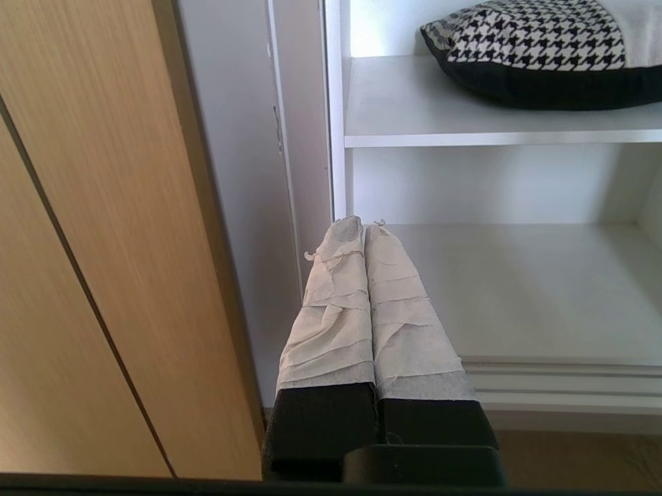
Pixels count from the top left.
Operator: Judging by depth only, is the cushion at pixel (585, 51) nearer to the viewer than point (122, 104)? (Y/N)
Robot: N
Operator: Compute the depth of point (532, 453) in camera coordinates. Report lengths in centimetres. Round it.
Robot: ~76 centimetres
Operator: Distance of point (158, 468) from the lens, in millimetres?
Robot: ~629 millimetres
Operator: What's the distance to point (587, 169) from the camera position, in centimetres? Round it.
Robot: ~107 centimetres
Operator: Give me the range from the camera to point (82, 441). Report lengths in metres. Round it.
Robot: ~0.58 metres
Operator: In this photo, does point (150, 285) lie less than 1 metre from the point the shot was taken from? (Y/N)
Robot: Y
